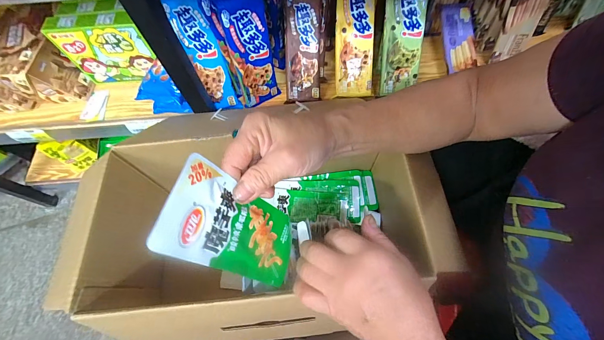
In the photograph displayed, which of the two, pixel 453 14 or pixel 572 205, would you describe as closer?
pixel 572 205

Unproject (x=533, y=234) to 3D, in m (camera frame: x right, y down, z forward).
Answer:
(0.191, 0.053, 0.228)

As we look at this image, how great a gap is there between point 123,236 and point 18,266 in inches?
31.90

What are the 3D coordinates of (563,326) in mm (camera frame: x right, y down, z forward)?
(191, 114, 201)

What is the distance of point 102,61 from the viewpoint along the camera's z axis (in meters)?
0.553

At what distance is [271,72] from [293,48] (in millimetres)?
61

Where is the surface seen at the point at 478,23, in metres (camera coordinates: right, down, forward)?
(0.388, -0.323, 0.606)

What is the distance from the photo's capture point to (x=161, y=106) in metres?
0.555

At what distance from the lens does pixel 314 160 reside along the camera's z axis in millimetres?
234

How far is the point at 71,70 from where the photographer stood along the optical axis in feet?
1.892

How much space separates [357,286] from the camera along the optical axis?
228 mm

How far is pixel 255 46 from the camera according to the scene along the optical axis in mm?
479

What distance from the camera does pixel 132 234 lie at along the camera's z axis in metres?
0.375

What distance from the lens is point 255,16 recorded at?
441 mm

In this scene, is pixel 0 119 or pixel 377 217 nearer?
pixel 377 217

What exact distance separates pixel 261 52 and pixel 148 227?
1.118ft

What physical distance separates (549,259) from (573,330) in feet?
0.157

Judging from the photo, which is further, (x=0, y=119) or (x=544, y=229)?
(x=0, y=119)

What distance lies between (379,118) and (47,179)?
3.276 feet

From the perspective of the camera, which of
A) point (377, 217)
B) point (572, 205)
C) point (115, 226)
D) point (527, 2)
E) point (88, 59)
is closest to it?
point (572, 205)

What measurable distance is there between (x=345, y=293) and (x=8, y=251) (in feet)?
3.729

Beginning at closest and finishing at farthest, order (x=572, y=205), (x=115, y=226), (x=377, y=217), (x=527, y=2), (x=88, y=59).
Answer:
(x=572, y=205) < (x=115, y=226) < (x=377, y=217) < (x=527, y=2) < (x=88, y=59)

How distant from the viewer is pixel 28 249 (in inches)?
33.44
